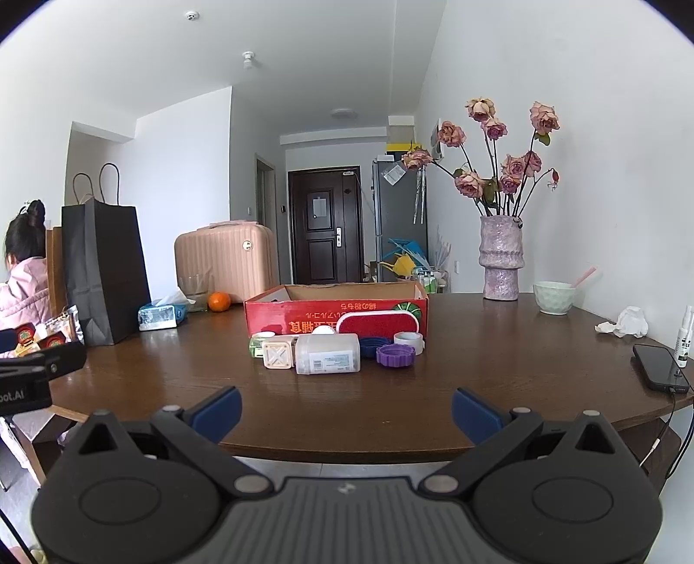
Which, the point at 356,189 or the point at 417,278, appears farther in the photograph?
the point at 356,189

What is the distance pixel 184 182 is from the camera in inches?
112.60

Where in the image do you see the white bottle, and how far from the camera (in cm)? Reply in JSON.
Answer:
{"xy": [328, 355], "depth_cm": 40.5}

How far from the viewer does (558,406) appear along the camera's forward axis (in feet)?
0.93

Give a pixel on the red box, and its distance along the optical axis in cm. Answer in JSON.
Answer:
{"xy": [304, 315], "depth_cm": 55.6}

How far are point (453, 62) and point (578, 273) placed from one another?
66.23 inches

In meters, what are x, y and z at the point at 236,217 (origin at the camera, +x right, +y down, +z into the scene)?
(-1.165, -1.006, 3.121)

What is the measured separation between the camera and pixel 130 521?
3.7cm

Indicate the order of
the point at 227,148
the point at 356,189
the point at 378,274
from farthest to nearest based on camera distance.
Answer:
the point at 356,189
the point at 378,274
the point at 227,148

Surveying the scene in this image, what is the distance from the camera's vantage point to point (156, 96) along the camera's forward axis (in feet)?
7.85

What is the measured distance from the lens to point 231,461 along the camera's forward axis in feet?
0.20

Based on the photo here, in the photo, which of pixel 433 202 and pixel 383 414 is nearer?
pixel 383 414

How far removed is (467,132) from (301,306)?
164.4 centimetres

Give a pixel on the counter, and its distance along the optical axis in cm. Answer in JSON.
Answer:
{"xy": [477, 373], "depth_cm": 39.0}

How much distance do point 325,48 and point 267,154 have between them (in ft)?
6.93

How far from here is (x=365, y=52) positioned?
2178 mm

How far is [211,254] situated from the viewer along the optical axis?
88.0 cm

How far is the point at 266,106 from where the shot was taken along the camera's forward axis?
3.27 metres

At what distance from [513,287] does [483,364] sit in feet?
1.71

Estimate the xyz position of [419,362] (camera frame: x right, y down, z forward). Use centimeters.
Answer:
(9.9, 6.8, 44.0)
